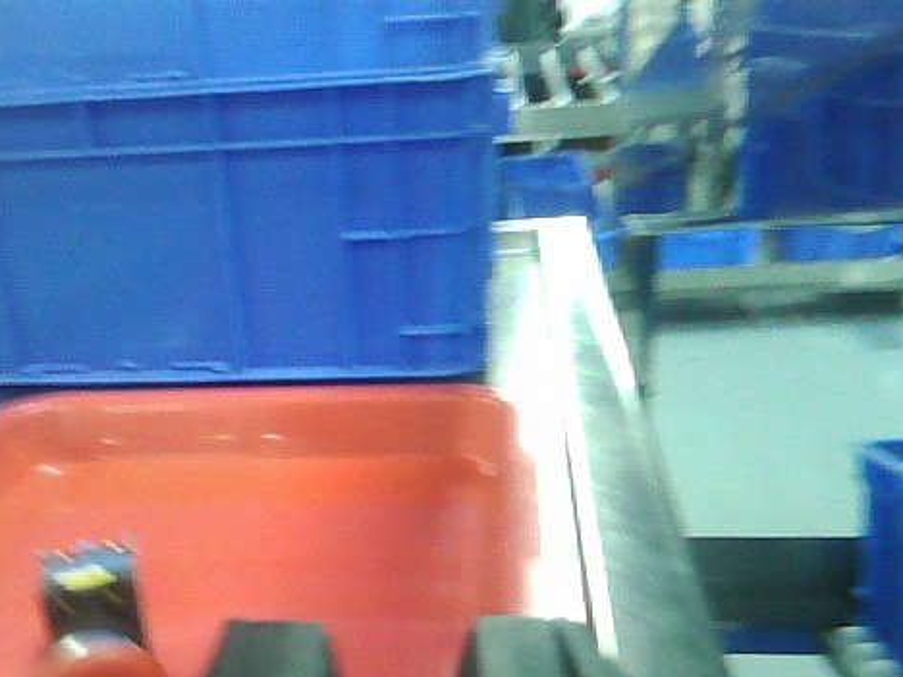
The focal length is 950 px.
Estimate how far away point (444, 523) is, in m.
0.393
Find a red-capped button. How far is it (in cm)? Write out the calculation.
Location: (93, 654)
Edge pixels: (46, 651), (159, 664)
Span in the image = √((159 − 46)² + (664 − 651)²) = 114 px
True span ≈ 3.1 cm
Distance from the camera = focal length × true span / span in the image = 950 × 3.1 / 114 = 25.8 cm
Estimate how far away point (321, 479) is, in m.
0.428
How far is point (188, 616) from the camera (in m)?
0.332
